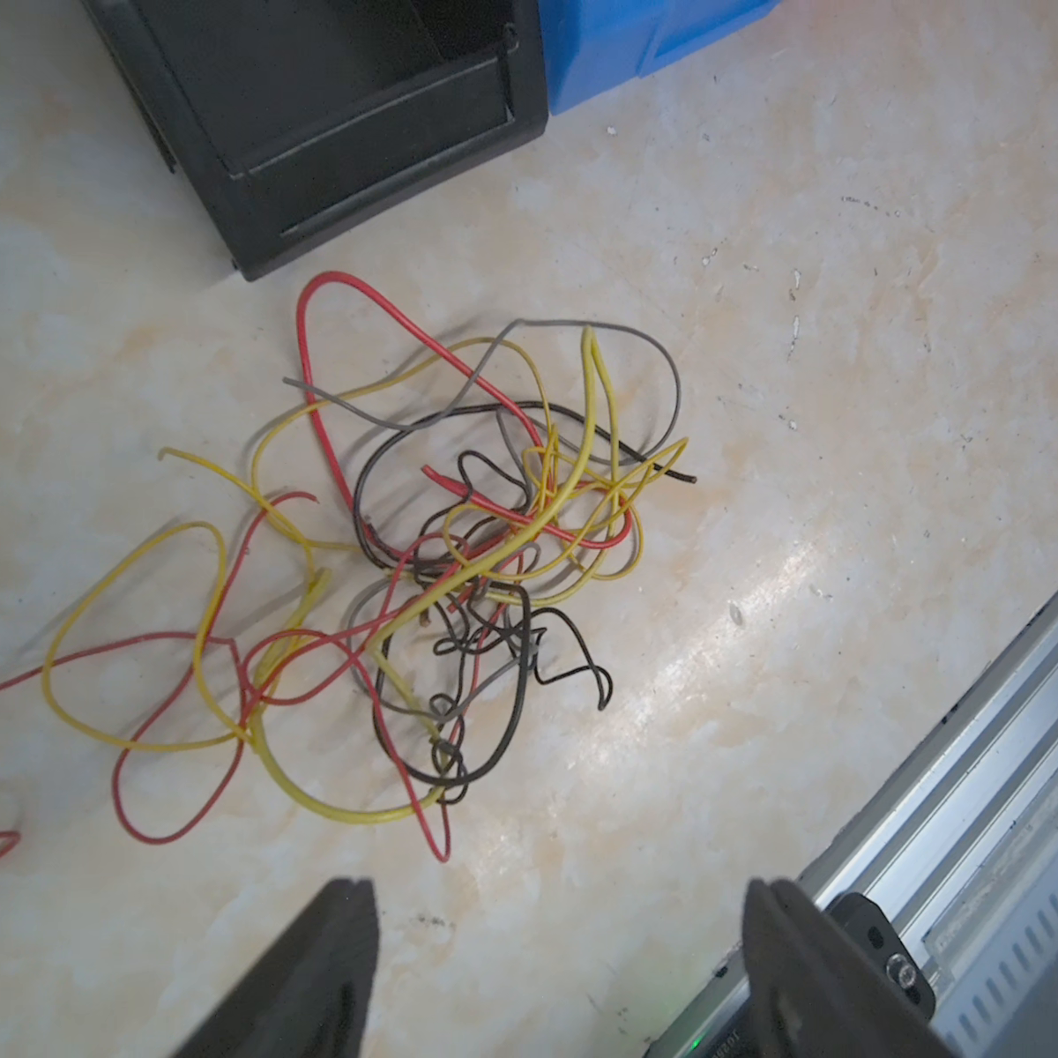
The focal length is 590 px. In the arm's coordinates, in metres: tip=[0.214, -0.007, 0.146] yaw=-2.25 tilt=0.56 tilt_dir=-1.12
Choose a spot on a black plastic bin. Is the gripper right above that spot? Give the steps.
Black plastic bin: at (296, 141)
Going straight down, the gripper lands at: (453, 715)
Error right in the image ≈ -0.050 m
Error up in the image ≈ 0.168 m
Image right, in the arm's axes = (cos(yaw), sin(yaw)) = (cos(-2.25), sin(-2.25)) = (-0.628, -0.778)
Image up, in the arm's axes = (-sin(yaw), cos(yaw)) = (0.778, -0.628)
Move = error right × image right + error up × image up = -0.050 × (-0.628, -0.778) + 0.168 × (0.778, -0.628) = (0.162, -0.067) m
Goal = tip + move = (0.214, -0.007) + (0.162, -0.067) = (0.376, -0.074) m
Length of the move = √(0.162² + (-0.067)²) = 0.175 m
Lined up (within 0.02 m)? 0.175 ≥ 0.02, so no
